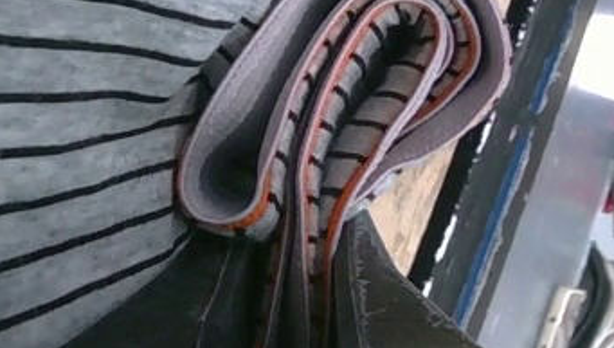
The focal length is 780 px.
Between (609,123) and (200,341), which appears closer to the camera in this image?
(200,341)

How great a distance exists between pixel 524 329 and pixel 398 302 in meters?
0.475

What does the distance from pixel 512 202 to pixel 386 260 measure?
273 mm

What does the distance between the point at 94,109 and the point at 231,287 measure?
1.20 inches

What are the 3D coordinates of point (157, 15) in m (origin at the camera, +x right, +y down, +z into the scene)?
(-0.022, -0.023, 0.112)

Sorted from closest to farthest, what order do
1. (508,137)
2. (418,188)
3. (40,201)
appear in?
(40,201) → (418,188) → (508,137)

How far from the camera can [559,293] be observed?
637mm

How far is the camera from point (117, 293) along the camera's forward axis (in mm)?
121

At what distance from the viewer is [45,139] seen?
4.01 inches

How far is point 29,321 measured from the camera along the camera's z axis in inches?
4.35

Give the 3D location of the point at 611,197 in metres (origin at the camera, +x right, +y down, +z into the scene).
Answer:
(0.373, 0.028, 0.945)

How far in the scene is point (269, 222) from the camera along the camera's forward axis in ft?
0.390

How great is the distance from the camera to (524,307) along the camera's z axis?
1.679ft

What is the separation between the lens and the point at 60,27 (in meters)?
0.098

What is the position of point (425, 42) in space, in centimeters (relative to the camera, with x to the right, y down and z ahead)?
(2.2, -2.4, 14.0)

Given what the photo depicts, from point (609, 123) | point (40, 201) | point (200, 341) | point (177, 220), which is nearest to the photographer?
point (200, 341)

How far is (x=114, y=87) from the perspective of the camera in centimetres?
10.9

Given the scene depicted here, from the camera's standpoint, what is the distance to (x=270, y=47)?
12.1cm

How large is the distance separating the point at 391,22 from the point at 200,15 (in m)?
0.036

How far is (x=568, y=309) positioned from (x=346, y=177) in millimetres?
575

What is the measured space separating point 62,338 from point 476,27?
8.7 centimetres

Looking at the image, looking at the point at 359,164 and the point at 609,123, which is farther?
the point at 609,123

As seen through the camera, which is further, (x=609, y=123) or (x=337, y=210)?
(x=609, y=123)
